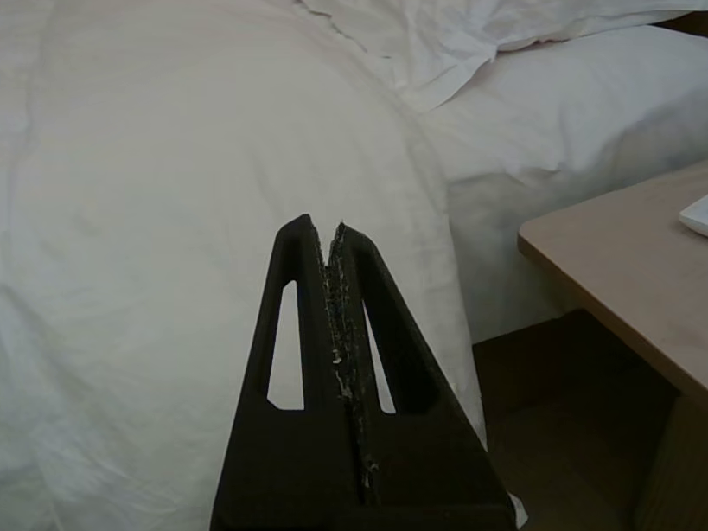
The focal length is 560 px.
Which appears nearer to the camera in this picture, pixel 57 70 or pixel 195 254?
pixel 195 254

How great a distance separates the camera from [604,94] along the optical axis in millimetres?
594

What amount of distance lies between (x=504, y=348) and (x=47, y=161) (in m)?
0.759

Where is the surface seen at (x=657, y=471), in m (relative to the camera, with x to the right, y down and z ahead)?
(0.336, 0.231, 0.662)

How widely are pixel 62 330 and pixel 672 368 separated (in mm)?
438

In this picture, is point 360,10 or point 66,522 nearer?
point 66,522

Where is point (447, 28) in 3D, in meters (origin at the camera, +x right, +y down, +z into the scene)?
(0.097, -0.251, 0.605)

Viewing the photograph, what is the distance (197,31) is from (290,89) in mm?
203

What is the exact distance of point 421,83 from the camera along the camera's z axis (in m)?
0.613

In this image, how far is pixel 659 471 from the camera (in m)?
0.657

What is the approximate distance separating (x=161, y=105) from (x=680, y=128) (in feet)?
1.679

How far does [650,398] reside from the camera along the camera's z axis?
3.281 feet

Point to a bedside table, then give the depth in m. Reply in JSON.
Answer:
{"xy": [682, 317], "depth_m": 0.431}

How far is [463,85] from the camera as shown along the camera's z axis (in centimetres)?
58.9

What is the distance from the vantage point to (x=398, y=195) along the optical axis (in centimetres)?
49.3

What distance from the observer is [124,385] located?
399 millimetres

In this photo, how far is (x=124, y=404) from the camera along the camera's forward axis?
39.9cm

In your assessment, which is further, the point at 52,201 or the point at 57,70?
the point at 57,70
